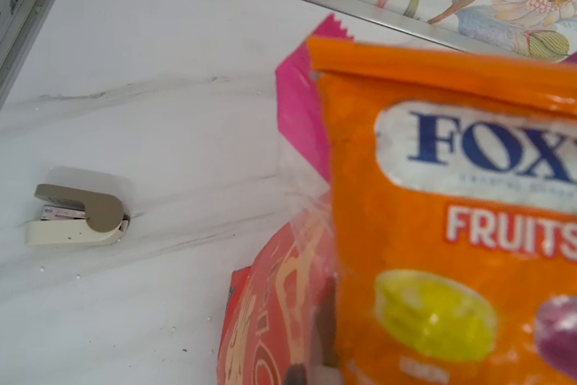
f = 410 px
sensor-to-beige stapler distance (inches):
12
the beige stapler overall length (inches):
2
